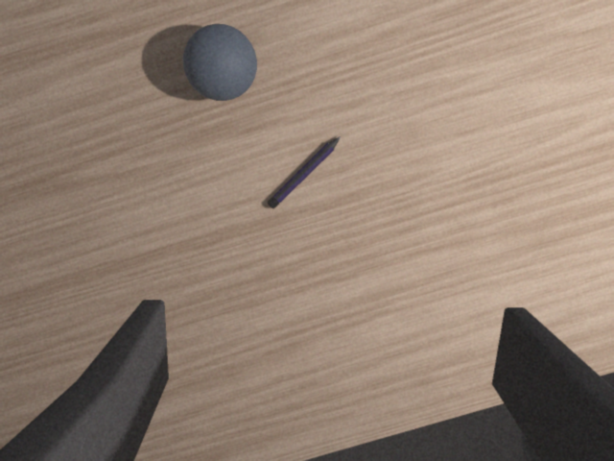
Between the spot at [237, 57] and the pen located at [302, 173], how far is it?
Answer:
About 11cm
Less than 50cm between the lens and the ball located at [220, 61]? Yes or no?
Answer:
Yes
the pen located at [302, 173] further than 20cm from cam
Yes or no?
Answer:
Yes
I'd like to know the distance between the spot at [585, 388] and the ball located at [220, 61].
Answer:
About 33cm
The spot at [205, 201] is how far from the spot at [268, 298]?
Answer:
About 11cm
